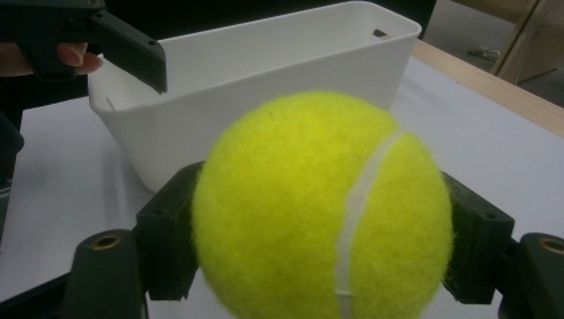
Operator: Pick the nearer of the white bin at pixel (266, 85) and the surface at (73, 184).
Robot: white bin at pixel (266, 85)
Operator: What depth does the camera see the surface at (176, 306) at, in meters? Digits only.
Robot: 0.189
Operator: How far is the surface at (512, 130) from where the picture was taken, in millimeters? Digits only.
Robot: 305
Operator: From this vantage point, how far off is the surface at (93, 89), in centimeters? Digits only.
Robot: 20.2
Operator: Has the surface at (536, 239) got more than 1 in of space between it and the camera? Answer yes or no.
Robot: yes
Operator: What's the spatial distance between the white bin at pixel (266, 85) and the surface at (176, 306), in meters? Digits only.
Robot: 0.165
